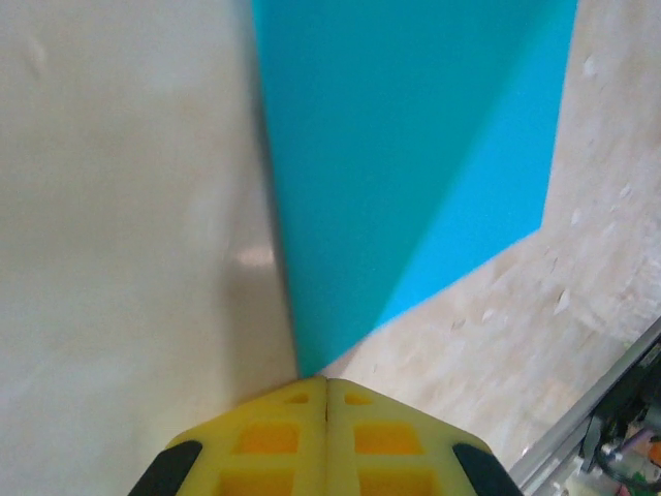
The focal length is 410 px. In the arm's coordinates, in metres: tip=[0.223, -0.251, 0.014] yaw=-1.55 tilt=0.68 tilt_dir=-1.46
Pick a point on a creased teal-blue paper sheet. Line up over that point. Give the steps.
Creased teal-blue paper sheet: pixel (411, 109)
Going straight down, the gripper lands at: (321, 394)
Offset right in the picture: about 0.021 m
Offset up in the picture: about 0.064 m
Picture right, in the arm's axes = (cos(yaw), sin(yaw)) = (cos(-1.55), sin(-1.55)) = (0.021, -1.000)
Picture up, in the arm's axes = (-sin(yaw), cos(yaw)) = (1.000, 0.021)
Move = offset right * picture right + offset up * picture up = 0.021 * (0.021, -1.000) + 0.064 * (1.000, 0.021) = (0.064, -0.020) m
Goal = tip + move = (0.223, -0.251) + (0.064, -0.020) = (0.287, -0.271) m
Distance to move = sqrt(0.064^2 + (-0.020)^2) = 0.067 m
Lined up to begin with (within 0.02 m)? 0.067 >= 0.02, so no
